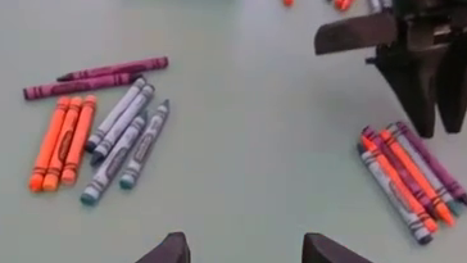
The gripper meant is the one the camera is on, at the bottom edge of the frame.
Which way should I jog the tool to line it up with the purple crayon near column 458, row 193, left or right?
Right.
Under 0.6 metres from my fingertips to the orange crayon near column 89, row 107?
Yep.
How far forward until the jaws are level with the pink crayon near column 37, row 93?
About 22.1 centimetres.
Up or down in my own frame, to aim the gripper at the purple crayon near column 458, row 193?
Down.
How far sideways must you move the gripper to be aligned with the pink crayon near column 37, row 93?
Left: 14.0 centimetres.
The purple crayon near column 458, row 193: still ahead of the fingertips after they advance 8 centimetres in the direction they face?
Yep.
